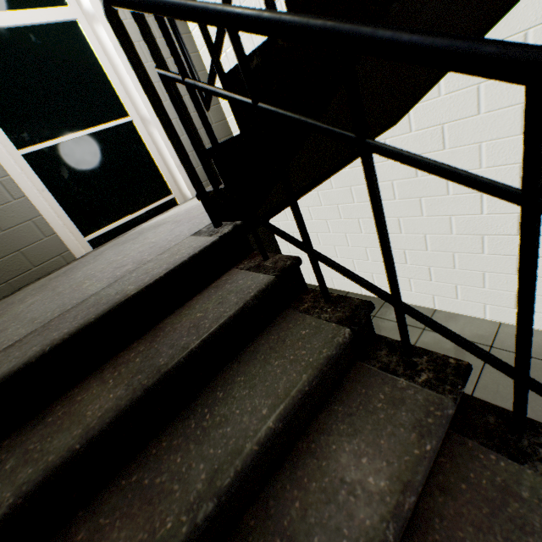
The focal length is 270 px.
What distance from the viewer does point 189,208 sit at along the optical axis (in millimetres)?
2373

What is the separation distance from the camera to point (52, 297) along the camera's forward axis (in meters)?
1.47

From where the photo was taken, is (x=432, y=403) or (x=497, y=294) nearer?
(x=432, y=403)

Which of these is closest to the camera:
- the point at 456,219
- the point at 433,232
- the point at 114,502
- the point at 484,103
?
the point at 114,502

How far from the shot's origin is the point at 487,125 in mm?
1656

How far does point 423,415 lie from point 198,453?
65cm

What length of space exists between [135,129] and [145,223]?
39.1 inches

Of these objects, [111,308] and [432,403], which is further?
[111,308]

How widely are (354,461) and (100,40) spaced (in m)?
3.55

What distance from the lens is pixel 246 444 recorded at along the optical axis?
0.73 m

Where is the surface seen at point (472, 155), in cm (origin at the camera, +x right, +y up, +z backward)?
(133, 76, -179)

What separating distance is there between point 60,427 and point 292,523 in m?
0.71

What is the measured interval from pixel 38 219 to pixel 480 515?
305 centimetres

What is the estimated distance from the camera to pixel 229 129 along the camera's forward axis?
3205 mm

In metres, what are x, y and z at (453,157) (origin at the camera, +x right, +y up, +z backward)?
(1.26, 0.78, -1.87)

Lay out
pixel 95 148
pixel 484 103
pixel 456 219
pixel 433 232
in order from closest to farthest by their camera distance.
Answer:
pixel 484 103 < pixel 456 219 < pixel 433 232 < pixel 95 148

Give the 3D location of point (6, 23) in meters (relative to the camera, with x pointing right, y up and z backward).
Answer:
(-2.03, 1.90, -2.08)

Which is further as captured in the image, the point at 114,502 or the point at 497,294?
the point at 497,294

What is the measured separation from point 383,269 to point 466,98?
5.21 feet

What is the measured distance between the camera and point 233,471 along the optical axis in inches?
27.0

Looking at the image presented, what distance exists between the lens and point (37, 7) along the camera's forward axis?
2.20 m

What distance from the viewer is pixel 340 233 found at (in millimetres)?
2971

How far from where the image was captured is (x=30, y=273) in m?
2.21
